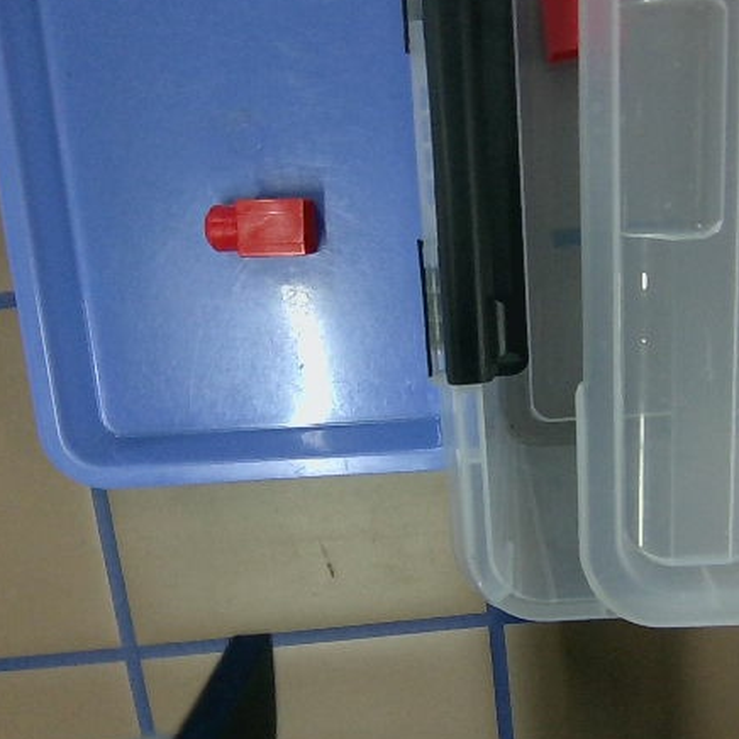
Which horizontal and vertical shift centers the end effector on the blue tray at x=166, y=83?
17.6 cm to the left, then 18.1 cm up
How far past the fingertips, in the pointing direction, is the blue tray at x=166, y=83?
about 29.9 cm
